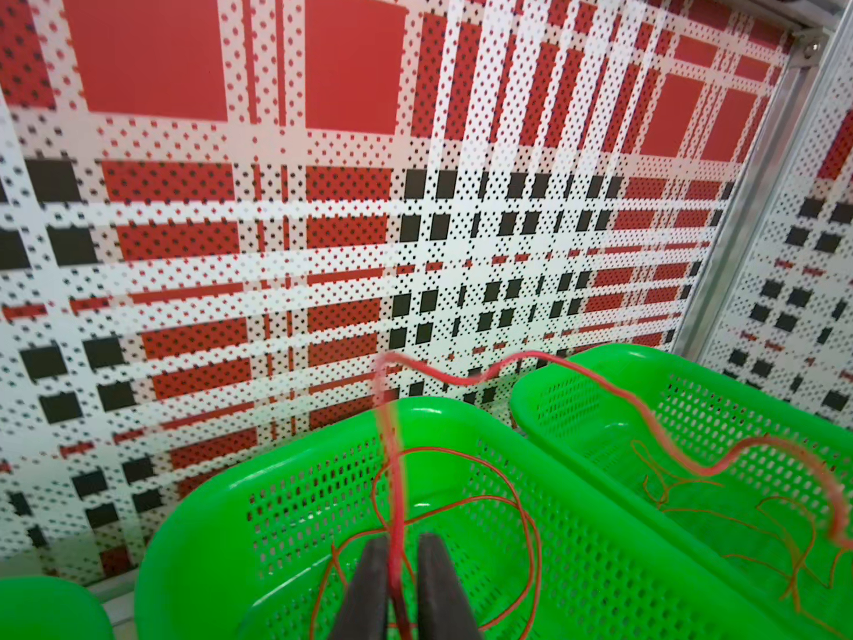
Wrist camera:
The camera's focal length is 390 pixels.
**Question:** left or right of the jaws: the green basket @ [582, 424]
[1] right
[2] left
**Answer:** [1]

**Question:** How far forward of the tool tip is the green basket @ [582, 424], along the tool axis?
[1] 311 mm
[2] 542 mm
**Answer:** [1]

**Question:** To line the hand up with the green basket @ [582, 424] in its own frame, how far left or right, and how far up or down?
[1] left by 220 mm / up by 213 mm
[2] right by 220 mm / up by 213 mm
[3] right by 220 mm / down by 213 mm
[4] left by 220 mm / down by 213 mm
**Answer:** [3]

